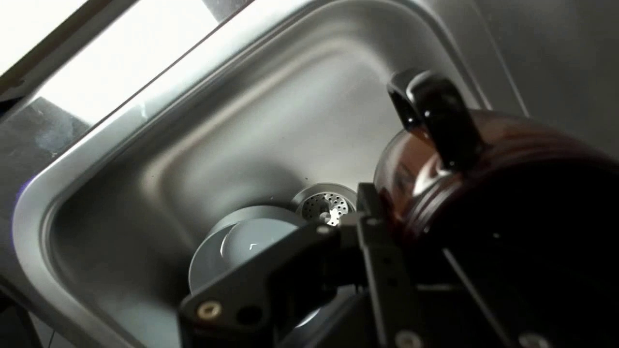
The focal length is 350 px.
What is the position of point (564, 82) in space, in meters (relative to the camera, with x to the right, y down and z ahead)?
(0.307, -0.113, 0.433)

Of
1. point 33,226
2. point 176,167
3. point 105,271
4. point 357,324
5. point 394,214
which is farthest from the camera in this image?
point 176,167

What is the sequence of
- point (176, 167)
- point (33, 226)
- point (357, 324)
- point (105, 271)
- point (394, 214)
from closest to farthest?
point (357, 324)
point (394, 214)
point (33, 226)
point (105, 271)
point (176, 167)

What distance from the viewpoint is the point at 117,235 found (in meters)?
0.420

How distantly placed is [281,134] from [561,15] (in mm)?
349

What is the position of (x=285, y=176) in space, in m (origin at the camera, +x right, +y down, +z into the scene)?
(-0.036, 0.002, 0.464)

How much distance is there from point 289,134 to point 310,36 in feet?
0.385

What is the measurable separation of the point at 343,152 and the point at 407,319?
385 mm

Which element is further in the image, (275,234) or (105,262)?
(275,234)

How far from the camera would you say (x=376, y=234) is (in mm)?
120

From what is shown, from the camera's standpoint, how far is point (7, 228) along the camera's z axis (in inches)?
12.96

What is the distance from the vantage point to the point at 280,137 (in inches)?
17.45

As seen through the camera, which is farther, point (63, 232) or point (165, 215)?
point (165, 215)

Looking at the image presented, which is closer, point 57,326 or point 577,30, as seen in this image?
point 57,326

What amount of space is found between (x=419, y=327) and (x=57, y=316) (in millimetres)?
410

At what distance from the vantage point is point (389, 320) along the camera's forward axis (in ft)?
0.243

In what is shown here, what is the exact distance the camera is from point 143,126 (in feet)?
1.032

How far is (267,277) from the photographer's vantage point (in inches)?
3.83

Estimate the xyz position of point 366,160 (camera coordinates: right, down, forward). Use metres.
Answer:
(0.071, -0.020, 0.460)

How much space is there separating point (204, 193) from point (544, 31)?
0.455m

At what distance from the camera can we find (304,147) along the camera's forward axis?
1.476 feet

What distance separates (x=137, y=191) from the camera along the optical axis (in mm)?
443

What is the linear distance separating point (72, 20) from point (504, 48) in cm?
48.3
